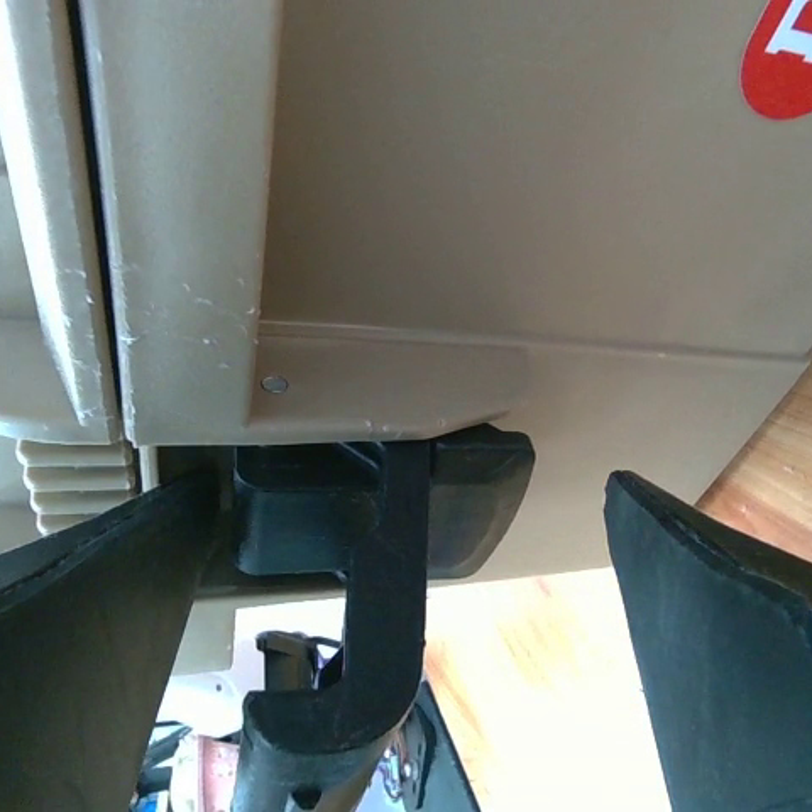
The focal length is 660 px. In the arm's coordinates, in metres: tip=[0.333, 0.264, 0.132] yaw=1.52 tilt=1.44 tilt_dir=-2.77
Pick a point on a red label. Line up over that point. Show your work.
Red label: pixel (809, 46)
Spot straight below the gripper: (406, 488)
Offset right in the image ≈ 0.078 m
Offset up in the image ≈ 0.065 m
Image right, in the arm's axes = (cos(yaw), sin(yaw)) = (cos(1.52), sin(1.52)) = (0.051, 0.999)
Image up, in the arm's axes = (-sin(yaw), cos(yaw)) = (-0.999, 0.051)
Move = offset right × image right + offset up × image up = 0.078 × (0.051, 0.999) + 0.065 × (-0.999, 0.051) = (-0.061, 0.081) m
Goal = tip + move = (0.333, 0.264) + (-0.061, 0.081) = (0.272, 0.345) m
Distance to move = √((-0.061)² + 0.081²) = 0.101 m
Lined up before the move (within 0.02 m)? 0.101 ≥ 0.02, so no
